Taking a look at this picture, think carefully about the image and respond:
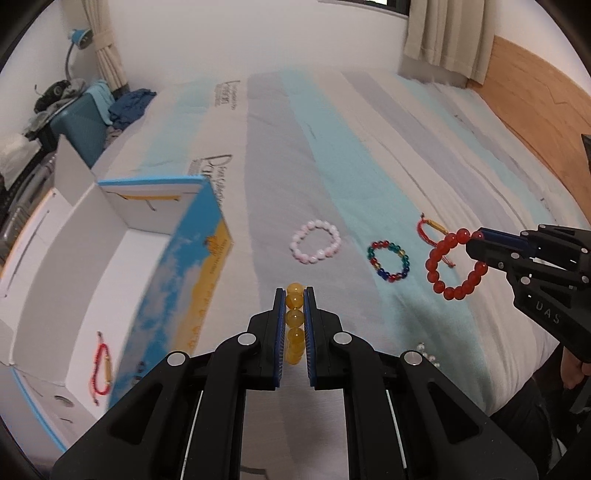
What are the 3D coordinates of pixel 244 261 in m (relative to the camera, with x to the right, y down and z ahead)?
(-0.067, 0.026, 0.305)

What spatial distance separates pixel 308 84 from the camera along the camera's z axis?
2.514 feet

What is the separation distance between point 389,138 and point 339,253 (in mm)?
426

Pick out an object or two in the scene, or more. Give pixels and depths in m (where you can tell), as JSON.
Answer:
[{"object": "striped bedsheet", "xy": [332, 148], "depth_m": 0.492}, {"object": "yellow bead bracelet", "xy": [294, 322]}, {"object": "multicolour bead bracelet", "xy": [389, 260]}, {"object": "pink bead bracelet", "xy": [317, 246]}, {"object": "open cardboard box", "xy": [185, 266], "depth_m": 0.204}]

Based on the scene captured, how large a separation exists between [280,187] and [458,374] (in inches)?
16.32

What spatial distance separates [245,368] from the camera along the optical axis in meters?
0.066

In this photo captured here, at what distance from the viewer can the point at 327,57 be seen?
0.839 m

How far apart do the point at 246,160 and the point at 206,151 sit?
0.129m

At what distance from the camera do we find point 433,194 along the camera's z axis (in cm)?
39.3

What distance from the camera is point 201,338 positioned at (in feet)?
0.780

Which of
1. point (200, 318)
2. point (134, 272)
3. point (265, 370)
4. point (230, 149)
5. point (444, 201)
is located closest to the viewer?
point (265, 370)

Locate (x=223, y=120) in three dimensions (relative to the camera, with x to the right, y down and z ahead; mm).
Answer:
(-219, -382, 613)

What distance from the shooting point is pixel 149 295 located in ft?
0.493

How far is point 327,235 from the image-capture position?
331 mm

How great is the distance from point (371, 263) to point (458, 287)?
140 mm

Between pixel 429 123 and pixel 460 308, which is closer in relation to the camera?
pixel 460 308

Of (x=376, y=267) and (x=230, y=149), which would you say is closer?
(x=376, y=267)

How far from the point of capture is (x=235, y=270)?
0.969 feet
